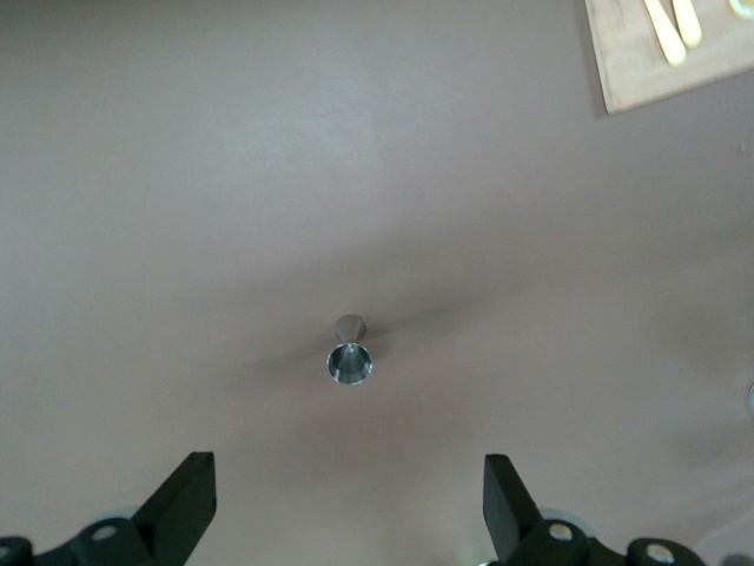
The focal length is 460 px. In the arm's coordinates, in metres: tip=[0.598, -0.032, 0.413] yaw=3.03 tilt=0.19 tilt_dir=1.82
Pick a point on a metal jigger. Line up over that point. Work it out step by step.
Metal jigger: at (349, 362)
Going straight down, the gripper lands at: (349, 250)
Gap right in the picture ≈ -0.004 m
Gap up in the picture ≈ -0.107 m
Picture right, in the arm's axes = (cos(yaw), sin(yaw)) = (cos(3.03), sin(3.03)) = (-0.994, 0.111)
Picture up, in the arm's axes = (-sin(yaw), cos(yaw)) = (-0.111, -0.994)
Move = gap right · picture right + gap up · picture up = -0.004 · (-0.994, 0.111) + (-0.107) · (-0.111, -0.994) = (0.016, 0.106) m
New position = tip + move = (0.598, -0.032) + (0.016, 0.106) = (0.614, 0.074) m
Length of the move = √(0.016² + 0.106²) = 0.107 m
Lined up before moving (within 0.02 m)? 0.107 ≥ 0.02, so no
